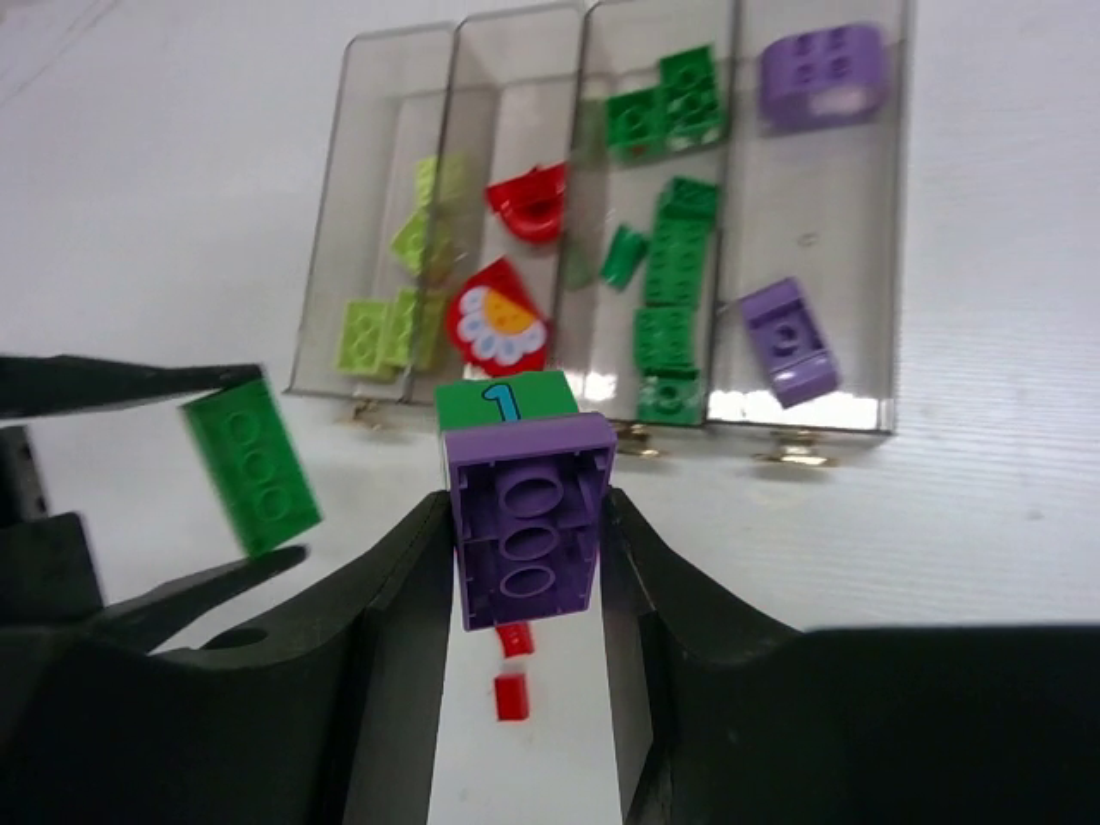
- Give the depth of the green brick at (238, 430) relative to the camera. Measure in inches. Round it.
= 10
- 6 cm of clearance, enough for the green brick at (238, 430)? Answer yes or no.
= yes
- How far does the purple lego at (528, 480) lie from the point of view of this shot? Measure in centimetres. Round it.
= 14
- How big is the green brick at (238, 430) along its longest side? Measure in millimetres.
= 62
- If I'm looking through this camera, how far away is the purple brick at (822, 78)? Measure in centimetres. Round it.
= 33
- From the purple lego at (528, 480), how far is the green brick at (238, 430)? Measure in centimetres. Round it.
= 16
